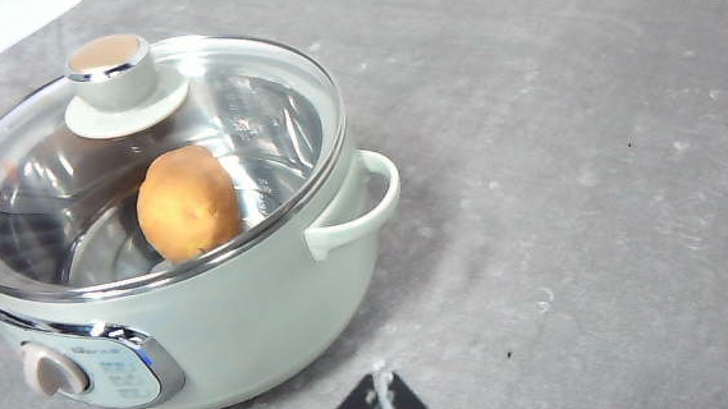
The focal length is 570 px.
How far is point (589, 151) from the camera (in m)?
0.494
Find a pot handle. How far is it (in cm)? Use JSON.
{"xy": [321, 238], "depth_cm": 30.4}
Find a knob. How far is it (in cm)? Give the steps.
Position in the image: (51, 372)
Edge pixels: (23, 370), (79, 367)
Size in pixels = √((79 − 23)² + (370 − 367)²) = 56 px
True size ≈ 2.8 cm
Depth = focal length × true size ÷ size in pixels = 570 × 2.8 ÷ 56 = 28.5 cm
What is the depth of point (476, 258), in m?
0.434
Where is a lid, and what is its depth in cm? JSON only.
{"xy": [54, 177], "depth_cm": 39.2}
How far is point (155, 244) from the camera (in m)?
0.374
